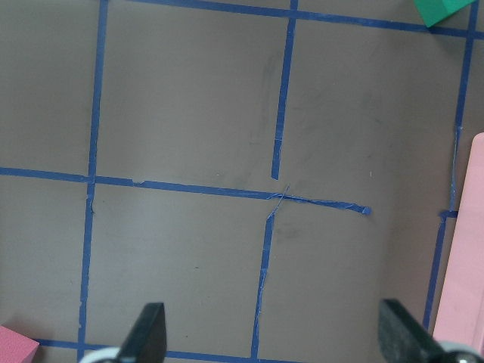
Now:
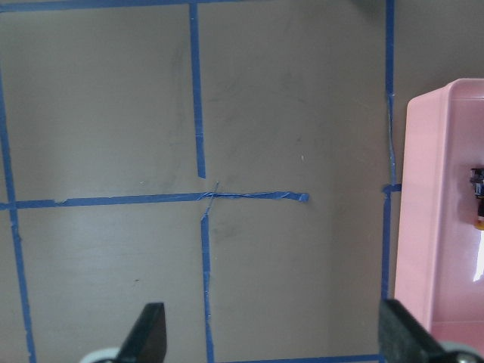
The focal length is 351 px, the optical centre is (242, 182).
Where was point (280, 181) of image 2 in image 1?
[347, 192]
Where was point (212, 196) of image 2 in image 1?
[281, 197]
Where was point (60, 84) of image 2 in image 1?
[159, 73]
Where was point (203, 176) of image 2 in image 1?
[276, 178]
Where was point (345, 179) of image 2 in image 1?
[406, 199]
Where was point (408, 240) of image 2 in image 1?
[462, 264]
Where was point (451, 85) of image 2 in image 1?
out of view
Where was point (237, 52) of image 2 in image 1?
[325, 68]
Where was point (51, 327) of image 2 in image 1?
[105, 302]
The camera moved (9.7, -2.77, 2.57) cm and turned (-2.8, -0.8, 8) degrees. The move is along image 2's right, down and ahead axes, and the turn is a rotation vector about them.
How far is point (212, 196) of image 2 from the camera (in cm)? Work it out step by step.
Match in image 1: (281, 197)
Lens distortion: small
Corrected for the turn = (281, 197) rotated by (2.8, 0.8, -8) degrees = (286, 174)
Shift in x = 286 - 212 = 74 px
Pixels from centre = 286 - 242 = 44 px
Depth = (focal length × move right - pixels from centre × move ahead) / shift = (351 × 9.7 - 44 × 2.57) / 74 = (3404.7 - 113.08) / 74 = 3291.62 / 74 = 44.5 cm
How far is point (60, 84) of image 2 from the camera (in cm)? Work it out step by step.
Match in image 1: (159, 73)
Lens distortion: small
Corrected for the turn = (159, 73) rotated by (2.8, 0.8, -8) degrees = (147, 67)
Shift in x = 147 - 60 = 87 px
Pixels from centre = 147 - 242 = -95 px
Depth = (focal length × move right - pixels from centre × move ahead) / shift = (351 × 9.7 - (-95) × 2.57) / 87 = (3404.7 - (-244.15)) / 87 = 3648.85 / 87 = 41.9 cm
